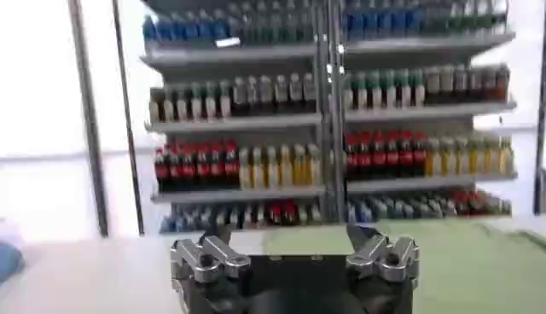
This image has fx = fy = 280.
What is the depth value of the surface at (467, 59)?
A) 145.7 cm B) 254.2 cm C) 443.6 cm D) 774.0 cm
A
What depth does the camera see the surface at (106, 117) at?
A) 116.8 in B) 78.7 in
B
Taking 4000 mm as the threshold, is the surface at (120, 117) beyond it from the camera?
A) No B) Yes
A
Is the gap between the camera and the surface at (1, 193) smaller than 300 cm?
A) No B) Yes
B
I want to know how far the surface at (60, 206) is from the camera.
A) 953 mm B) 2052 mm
B
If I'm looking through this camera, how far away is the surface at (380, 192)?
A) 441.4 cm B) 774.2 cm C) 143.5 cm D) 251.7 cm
C
